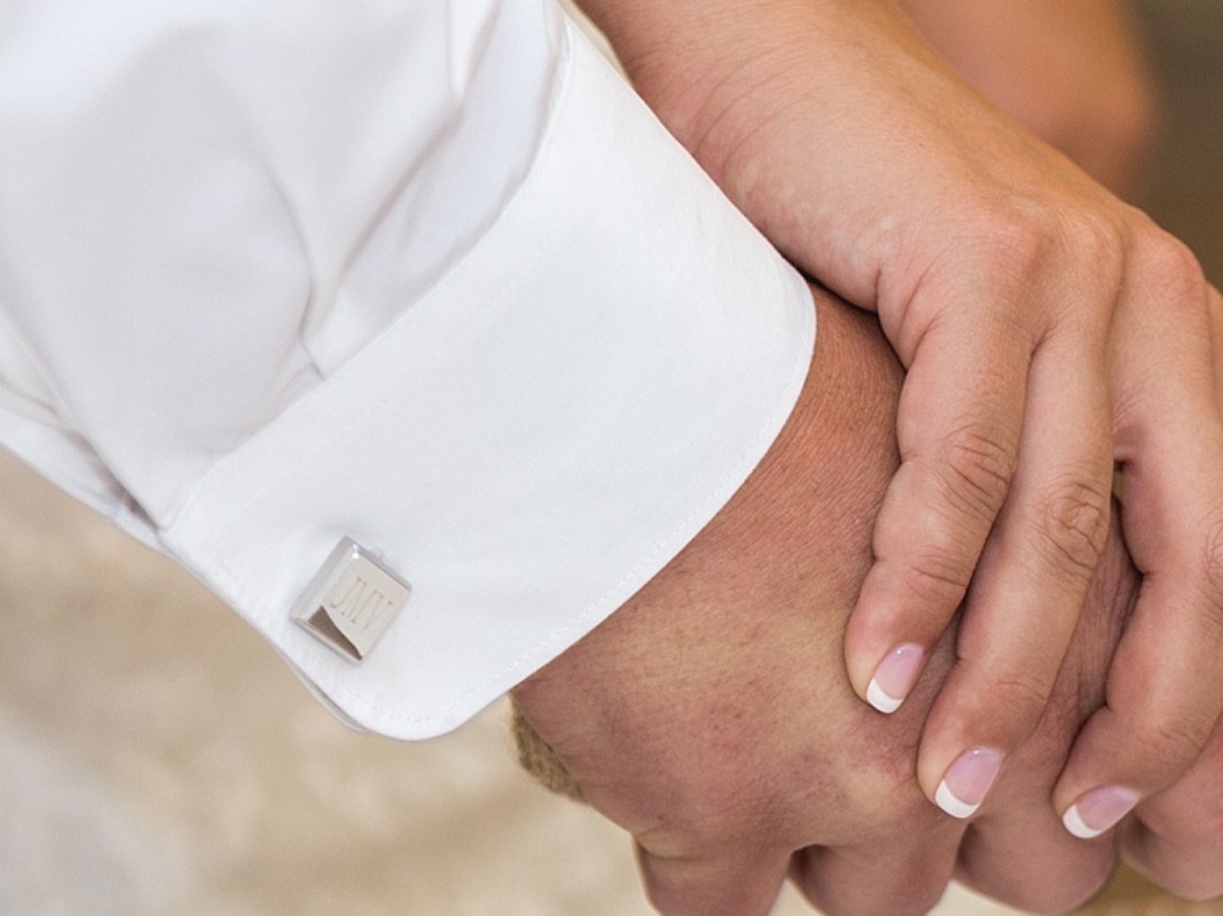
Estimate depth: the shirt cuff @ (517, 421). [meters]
0.815 metres
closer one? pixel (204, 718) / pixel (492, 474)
pixel (492, 474)
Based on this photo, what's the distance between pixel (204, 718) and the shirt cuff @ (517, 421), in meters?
0.361 metres
